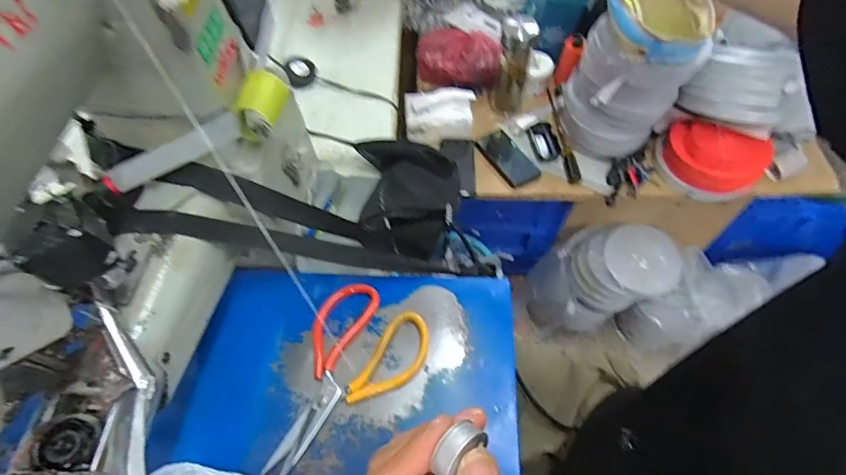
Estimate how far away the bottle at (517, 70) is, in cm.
99.3
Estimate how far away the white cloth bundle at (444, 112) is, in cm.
96.3
